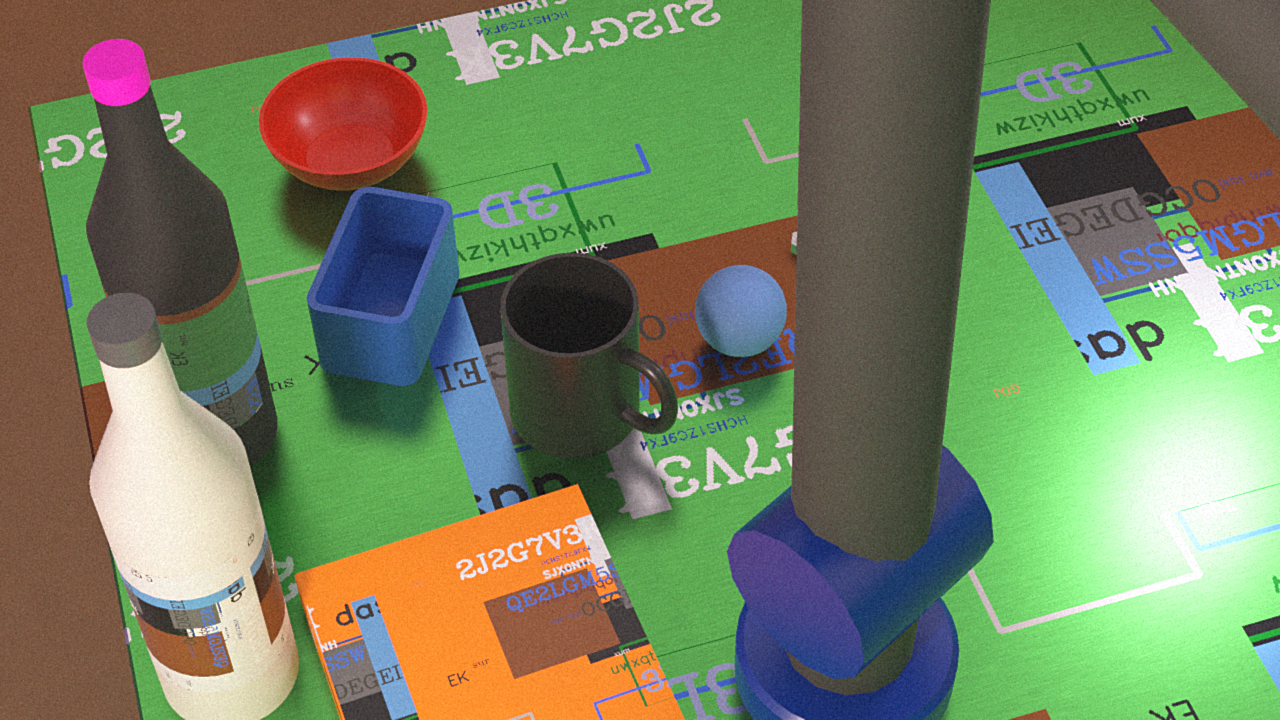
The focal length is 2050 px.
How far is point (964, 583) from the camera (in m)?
1.172
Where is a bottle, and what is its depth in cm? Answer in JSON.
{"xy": [186, 530], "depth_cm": 97.3}
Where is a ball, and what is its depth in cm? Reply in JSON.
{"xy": [740, 311], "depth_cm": 123.7}
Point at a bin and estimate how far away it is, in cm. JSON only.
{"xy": [383, 284], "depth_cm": 131.5}
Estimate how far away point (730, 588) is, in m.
1.171
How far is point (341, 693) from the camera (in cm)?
109.9
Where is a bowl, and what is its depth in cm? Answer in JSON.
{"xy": [344, 122], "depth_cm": 140.6}
